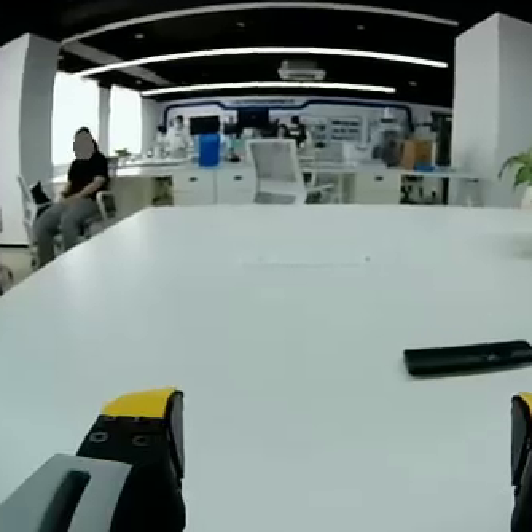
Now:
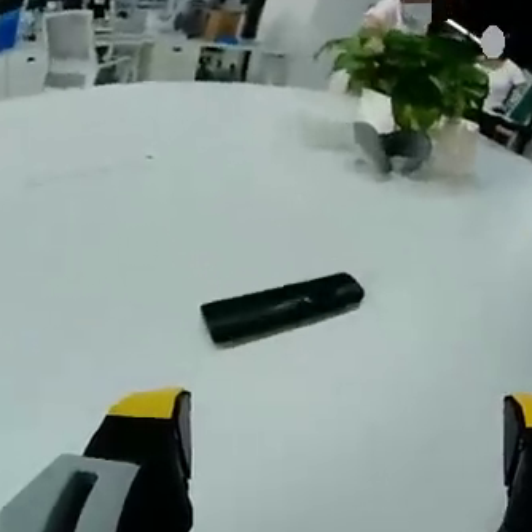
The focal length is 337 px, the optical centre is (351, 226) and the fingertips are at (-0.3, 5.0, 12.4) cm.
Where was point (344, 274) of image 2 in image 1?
[523, 341]
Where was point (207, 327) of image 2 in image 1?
[407, 365]
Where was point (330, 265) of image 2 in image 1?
[512, 334]
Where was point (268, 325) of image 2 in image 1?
[457, 369]
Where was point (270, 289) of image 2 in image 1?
[461, 346]
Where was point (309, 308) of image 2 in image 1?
[491, 361]
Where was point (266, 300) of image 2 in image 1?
[457, 352]
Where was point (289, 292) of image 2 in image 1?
[476, 349]
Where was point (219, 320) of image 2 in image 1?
[417, 362]
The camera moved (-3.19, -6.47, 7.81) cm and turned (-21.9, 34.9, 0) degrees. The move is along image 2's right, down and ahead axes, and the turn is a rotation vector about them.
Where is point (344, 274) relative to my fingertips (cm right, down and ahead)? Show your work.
Match in image 1: (523, 341)
Lens distortion: too large to triangulate
Depth by eye ≈ 33.1 cm
Right of the camera = (x - centre x) · depth / focal length = (344 - 351) · 33.1 / 337 = -0.7 cm
Down from the camera = (y - centre y) · depth / focal length = (274 - 226) · 33.1 / 337 = 4.7 cm
Offset = (right, down, depth) - fingertips = (-0.7, 4.7, 33.1) - (-0.3, 5.0, 12.4) = (-0.4, -0.3, 20.7) cm
If I closed now, would that point be between the fingertips? no
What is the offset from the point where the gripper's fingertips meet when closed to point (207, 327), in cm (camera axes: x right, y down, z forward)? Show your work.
Match in image 1: (407, 365)
Lens distortion: noticeable, but triangulation still works here
Corrected for the turn = (407, 365) rotated by (21.9, -34.9, 0) degrees = (192, 231)
Shift in y = 231 - 327 = -96 px
Pixels from centre = 231 - 226 = 5 px
Depth = (focal length · move down - pixels from centre · move ahead) / shift = (337 · (-6.47) - 5 · 7.81) / (-96) = (-2180.39 - 39.05) / (-96) = -2219.44 / (-96) = 23.1 cm
Right of the camera ≈ -10.9 cm
Down from the camera ≈ 7.6 cm
Offset = (right, down, depth) - fingertips = (-10.9, 7.6, 23.1) - (-0.3, 5.0, 12.4) = (-10.6, 2.6, 10.7) cm
If I closed now, would that point be between the fingertips? no
